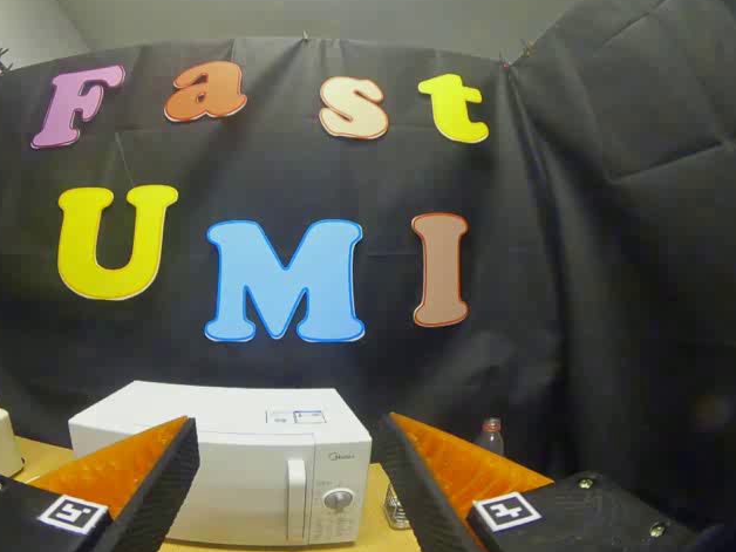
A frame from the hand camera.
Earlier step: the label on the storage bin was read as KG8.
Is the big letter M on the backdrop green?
No, it's blue.
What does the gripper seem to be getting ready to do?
It seems to be approaching the microwave, perhaps to open its door.
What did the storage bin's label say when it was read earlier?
It said KG8.
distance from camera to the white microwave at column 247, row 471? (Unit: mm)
About 394 mm.
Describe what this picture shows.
A gripper with orange and black fingers faces a white appliance on a table, with colorful letters on a black cloth behind it.
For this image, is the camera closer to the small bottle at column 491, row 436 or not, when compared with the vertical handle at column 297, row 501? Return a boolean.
false
